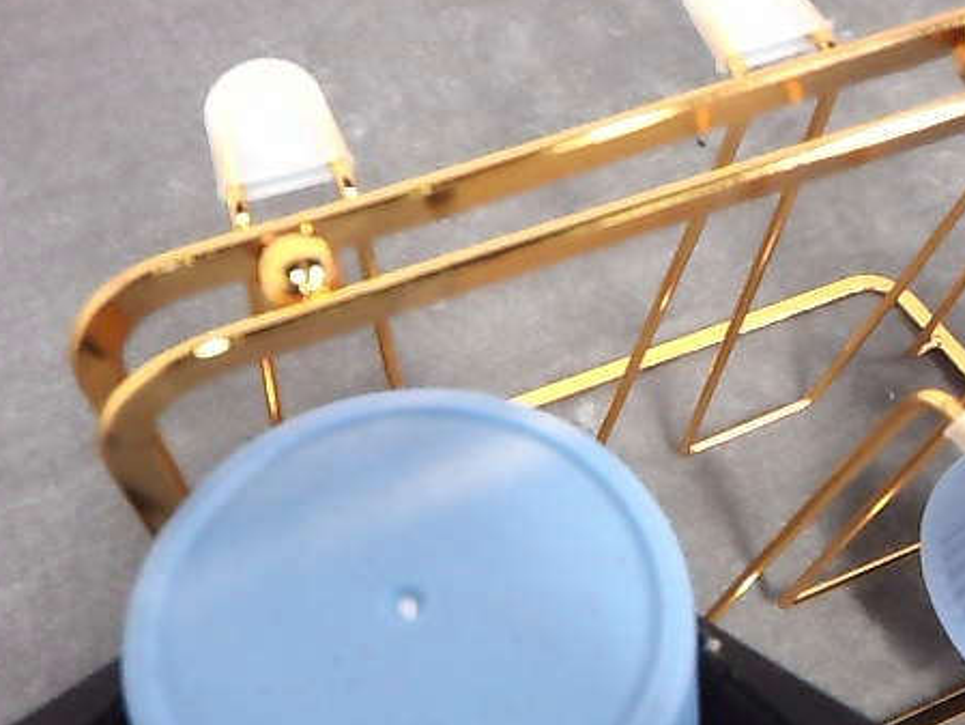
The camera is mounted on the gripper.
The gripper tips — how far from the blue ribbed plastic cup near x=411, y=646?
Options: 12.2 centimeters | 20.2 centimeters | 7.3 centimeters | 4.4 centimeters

4.4 centimeters

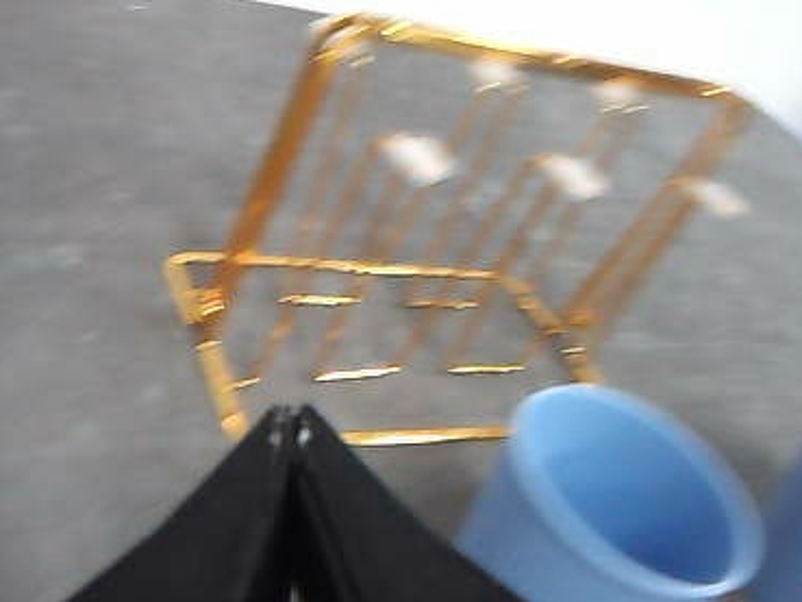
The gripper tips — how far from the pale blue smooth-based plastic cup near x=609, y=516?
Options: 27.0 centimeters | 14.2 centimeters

27.0 centimeters

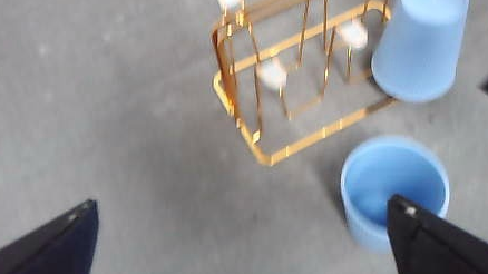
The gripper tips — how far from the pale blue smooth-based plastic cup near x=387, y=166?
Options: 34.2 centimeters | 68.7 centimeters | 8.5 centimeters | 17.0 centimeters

34.2 centimeters

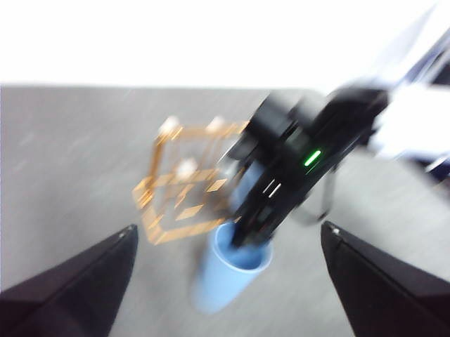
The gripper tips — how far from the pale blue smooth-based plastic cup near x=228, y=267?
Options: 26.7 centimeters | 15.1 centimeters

26.7 centimeters

